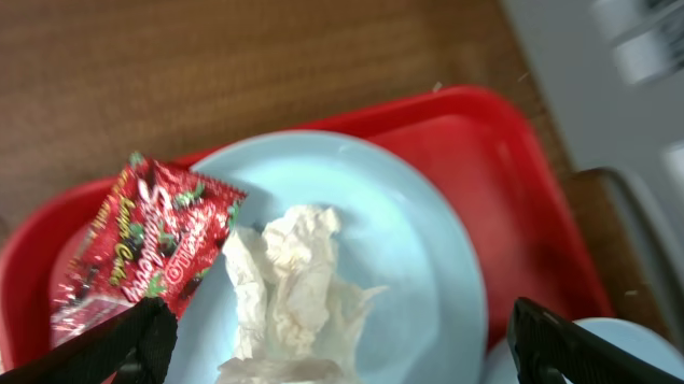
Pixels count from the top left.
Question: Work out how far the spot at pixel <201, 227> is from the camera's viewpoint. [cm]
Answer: Roughly 16.2 cm from the viewpoint.

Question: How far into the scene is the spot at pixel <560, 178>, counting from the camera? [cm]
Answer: The spot at pixel <560, 178> sits about 23.9 cm away.

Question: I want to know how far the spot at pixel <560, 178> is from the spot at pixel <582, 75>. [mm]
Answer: ~67 mm

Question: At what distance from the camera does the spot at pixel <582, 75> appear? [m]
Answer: 0.216 m or so.

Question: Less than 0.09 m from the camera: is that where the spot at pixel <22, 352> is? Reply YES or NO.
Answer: NO.

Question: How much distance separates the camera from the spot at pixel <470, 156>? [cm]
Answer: Its depth is about 22.8 cm.

